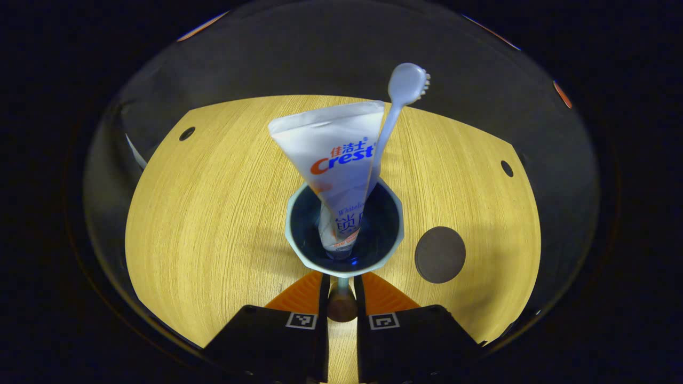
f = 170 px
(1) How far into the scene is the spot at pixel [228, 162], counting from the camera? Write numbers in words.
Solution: two hundred ninety-four millimetres
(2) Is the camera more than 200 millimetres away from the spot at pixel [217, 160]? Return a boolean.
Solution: true
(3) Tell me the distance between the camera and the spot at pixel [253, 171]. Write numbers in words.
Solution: two hundred eighty-six millimetres
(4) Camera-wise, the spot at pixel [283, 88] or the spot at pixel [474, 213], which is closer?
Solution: the spot at pixel [474, 213]
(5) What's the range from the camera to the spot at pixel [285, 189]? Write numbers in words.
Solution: two hundred seventy-three millimetres
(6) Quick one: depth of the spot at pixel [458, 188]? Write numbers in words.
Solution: two hundred eighty-six millimetres
